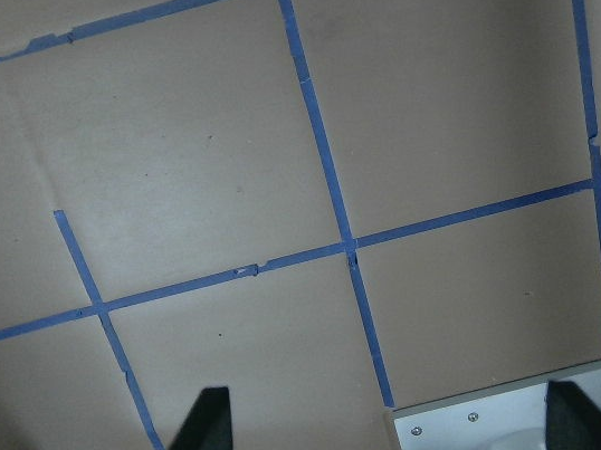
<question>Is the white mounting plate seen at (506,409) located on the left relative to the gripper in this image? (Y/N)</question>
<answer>N</answer>
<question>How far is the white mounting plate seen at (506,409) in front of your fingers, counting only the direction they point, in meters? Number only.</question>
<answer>0.357</answer>
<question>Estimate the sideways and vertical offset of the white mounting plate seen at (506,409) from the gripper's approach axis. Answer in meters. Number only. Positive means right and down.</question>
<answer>0.152, 0.190</answer>
